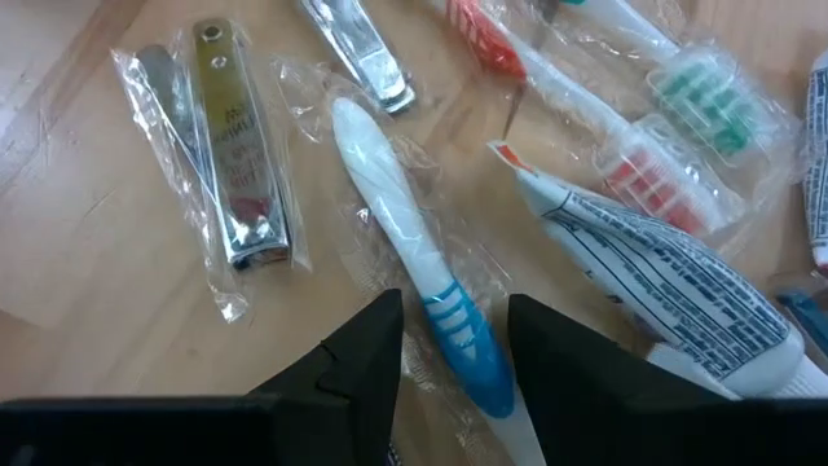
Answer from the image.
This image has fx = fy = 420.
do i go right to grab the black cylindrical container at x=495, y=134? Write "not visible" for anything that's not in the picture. not visible
